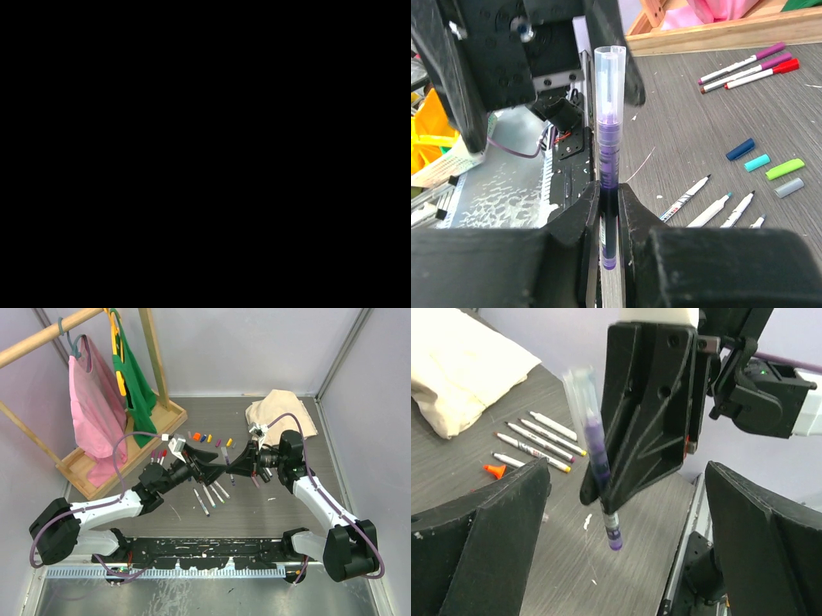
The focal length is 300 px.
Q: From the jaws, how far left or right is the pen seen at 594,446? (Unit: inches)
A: 0.7 in to the left.
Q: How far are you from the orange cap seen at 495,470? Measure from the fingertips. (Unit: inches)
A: 13.1 in.
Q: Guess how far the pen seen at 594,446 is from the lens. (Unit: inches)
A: 6.2 in.
